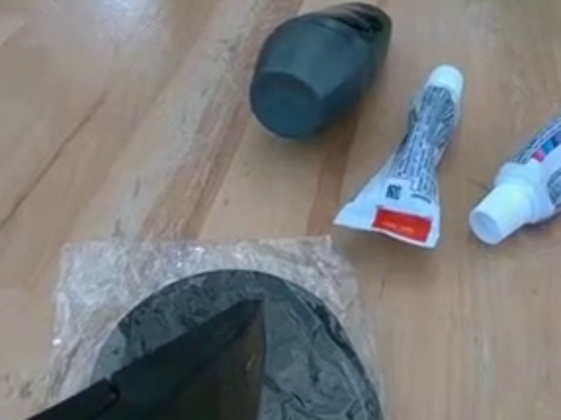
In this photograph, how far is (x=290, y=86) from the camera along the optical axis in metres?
0.242

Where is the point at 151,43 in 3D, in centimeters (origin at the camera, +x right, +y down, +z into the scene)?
(-6.3, -8.3, 33.3)

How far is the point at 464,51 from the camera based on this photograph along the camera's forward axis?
1.038 feet

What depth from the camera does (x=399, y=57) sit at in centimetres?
31.5

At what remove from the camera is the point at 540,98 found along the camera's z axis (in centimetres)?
28.5

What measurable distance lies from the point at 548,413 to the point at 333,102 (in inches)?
5.40

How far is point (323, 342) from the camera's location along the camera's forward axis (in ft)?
0.632

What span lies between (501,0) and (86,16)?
229mm

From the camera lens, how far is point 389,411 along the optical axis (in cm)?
18.2

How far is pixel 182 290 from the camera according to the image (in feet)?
0.699

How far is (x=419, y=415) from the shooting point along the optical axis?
0.590ft

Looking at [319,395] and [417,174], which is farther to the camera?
[417,174]

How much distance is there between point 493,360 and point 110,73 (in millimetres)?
221

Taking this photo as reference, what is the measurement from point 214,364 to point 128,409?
0.016m

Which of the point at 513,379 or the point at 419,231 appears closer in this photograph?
the point at 513,379

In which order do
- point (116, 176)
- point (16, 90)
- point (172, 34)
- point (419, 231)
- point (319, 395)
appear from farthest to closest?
point (172, 34) → point (16, 90) → point (116, 176) → point (419, 231) → point (319, 395)

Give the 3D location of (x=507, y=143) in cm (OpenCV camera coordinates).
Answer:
(9.8, -2.9, 26.4)

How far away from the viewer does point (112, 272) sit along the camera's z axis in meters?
0.224

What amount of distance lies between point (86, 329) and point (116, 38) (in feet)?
0.595

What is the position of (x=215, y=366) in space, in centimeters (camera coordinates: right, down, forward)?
(-0.8, 2.0, 8.4)

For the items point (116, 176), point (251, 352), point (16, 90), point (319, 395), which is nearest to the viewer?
point (251, 352)

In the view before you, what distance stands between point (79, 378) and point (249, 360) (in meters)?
0.116

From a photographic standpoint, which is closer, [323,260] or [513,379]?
[513,379]
